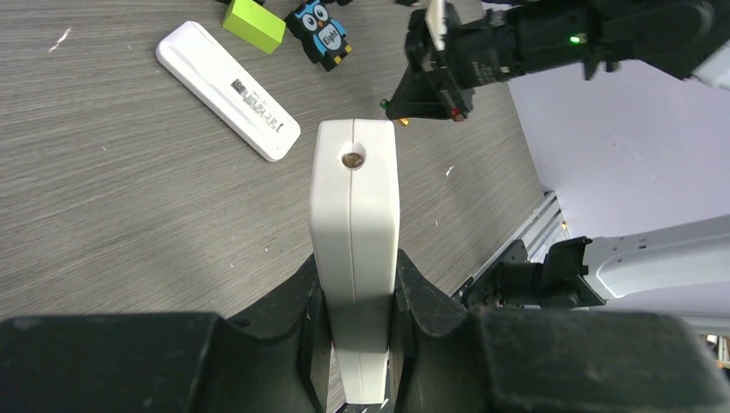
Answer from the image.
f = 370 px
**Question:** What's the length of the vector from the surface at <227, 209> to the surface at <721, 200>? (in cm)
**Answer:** Roughly 75.5 cm in a straight line.

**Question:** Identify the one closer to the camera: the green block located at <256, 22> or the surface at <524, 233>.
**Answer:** The green block located at <256, 22> is closer to the camera.

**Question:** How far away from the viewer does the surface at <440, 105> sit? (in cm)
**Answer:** Maybe 38.9 cm.

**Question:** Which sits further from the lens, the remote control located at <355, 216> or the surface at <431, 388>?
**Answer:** The remote control located at <355, 216>, by depth.

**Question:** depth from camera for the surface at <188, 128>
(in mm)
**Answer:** Depth: 308 mm.

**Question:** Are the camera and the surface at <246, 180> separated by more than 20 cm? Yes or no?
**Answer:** yes

